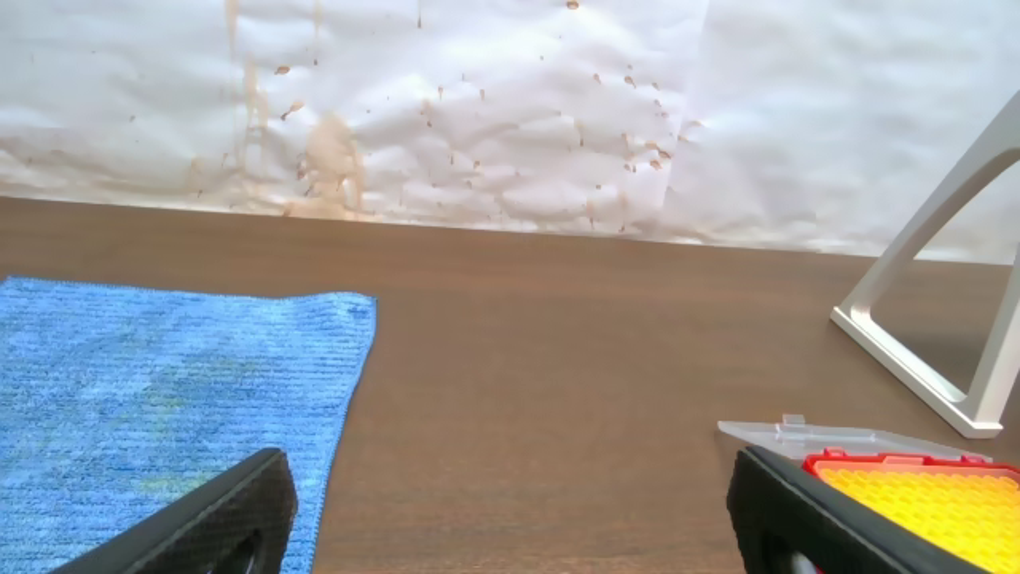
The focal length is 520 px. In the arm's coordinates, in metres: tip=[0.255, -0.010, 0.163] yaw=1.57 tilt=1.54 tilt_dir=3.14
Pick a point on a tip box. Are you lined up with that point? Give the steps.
Tip box: pixel (909, 488)
Where the gripper would land if it went straight down: below the picture
Error right in the picture ≈ 0.217 m
Error up in the picture ≈ 0.126 m
Picture right, in the arm's axes = (cos(yaw), sin(yaw)) = (cos(1.57), sin(1.57)) = (0.001, 1.000)
Picture up, in the arm's axes = (-sin(yaw), cos(yaw)) = (-1.000, 0.001)
Move = error right · picture right + error up · picture up = 0.217 · (0.001, 1.000) + 0.126 · (-1.000, 0.001) = (-0.126, 0.217) m
New position = tip + move = (0.255, -0.010) + (-0.126, 0.217) = (0.129, 0.207) m
Length of the move = √((-0.126)² + 0.217²) = 0.251 m
Lined up (within 0.02 m)? 0.251 ≥ 0.02, so no
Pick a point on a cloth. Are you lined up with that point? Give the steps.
Cloth: pixel (144, 397)
Where the gripper would land if it went straight down: below the picture
Error right in the picture ≈ -0.219 m
Error up in the picture ≈ 0.172 m
Picture right, in the arm's axes = (cos(yaw), sin(yaw)) = (cos(1.57), sin(1.57)) = (0.001, 1.000)
Picture up, in the arm's axes = (-sin(yaw), cos(yaw)) = (-1.000, 0.001)
Move = error right · picture right + error up · picture up = -0.219 · (0.001, 1.000) + 0.172 · (-1.000, 0.001) = (-0.172, -0.219) m
New position = tip + move = (0.255, -0.010) + (-0.172, -0.219) = (0.083, -0.229) m
Length of the move = √((-0.172)² + (-0.219)²) = 0.278 m
Lined up (within 0.02 m)? 0.278 ≥ 0.02, so no
